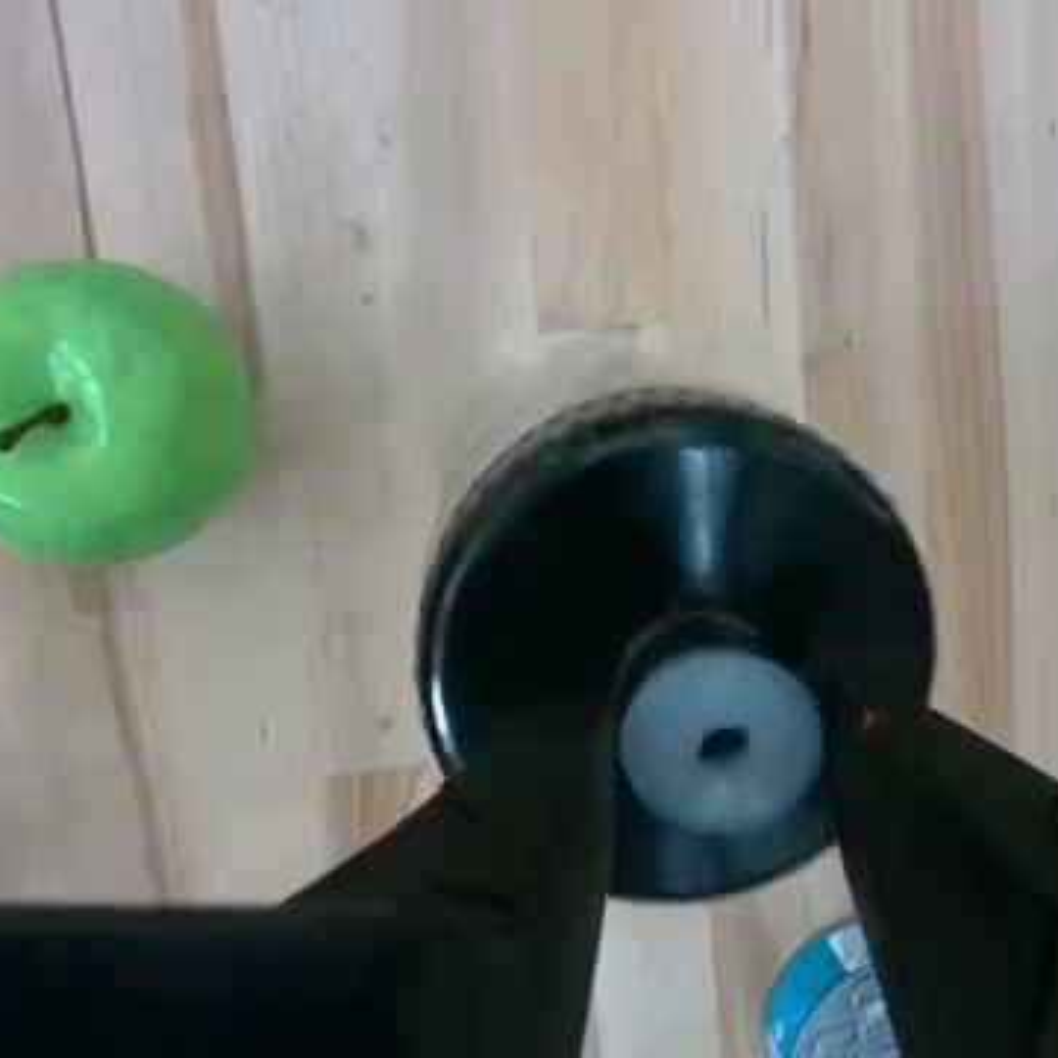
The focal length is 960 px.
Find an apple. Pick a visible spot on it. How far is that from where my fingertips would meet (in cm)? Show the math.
Where the fingertips would meet: at (727, 703), depth ≈ 11.0 cm
Apple: at (80, 383), depth ≈ 22.8 cm
Ahead = object depth - fingertip depth = 22.8 - 11.0 = 11.8 cm
Right of the fingertips ≈ -14.5 cm
Down from the fingertips ≈ -5.6 cm
Straight-line distance = sqrt(ahead^2 + right^2 + down^2) = sqrt(11.8^2 + (-14.5)^2 + (-5.6)^2) = 19.5 cm
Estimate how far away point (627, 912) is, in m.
0.345
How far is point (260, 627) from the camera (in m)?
0.308
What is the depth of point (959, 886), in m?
0.073
